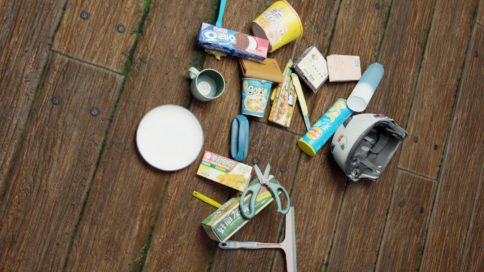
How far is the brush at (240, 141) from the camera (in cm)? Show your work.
Opposite edges: (240, 114), (238, 161)
Actual size across the view ≈ 14.5 cm
Size in the image = √((240 - 238)² + (161 - 114)²) = 47 px
Focal length ≈ 350 px
Distance from the camera = focal length × actual size / size in the image = 350 × 14.5 / 47 = 108.0 cm
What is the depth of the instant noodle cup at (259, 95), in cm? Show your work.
Opposite edges: (257, 78), (257, 116)
Actual size across the view ≈ 11.7 cm
Size in the image = 116 - 78 = 38 px
Distance from the camera = focal length × actual size / size in the image = 350 × 11.7 / 38 = 107.8 cm
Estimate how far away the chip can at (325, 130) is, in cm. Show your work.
Opposite edges: (346, 102), (301, 149)
Actual size across the view ≈ 21.6 cm
Size in the image = √((346 - 301)² + (149 - 102)²) = 65 px
Distance from the camera = focal length × actual size / size in the image = 350 × 21.6 / 65 = 116.3 cm
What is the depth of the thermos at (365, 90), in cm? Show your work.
Opposite edges: (380, 64), (351, 110)
Actual size across the view ≈ 18.3 cm
Size in the image = √((380 - 351)² + (110 - 64)²) = 54 px
Distance from the camera = focal length × actual size / size in the image = 350 × 18.3 / 54 = 118.6 cm
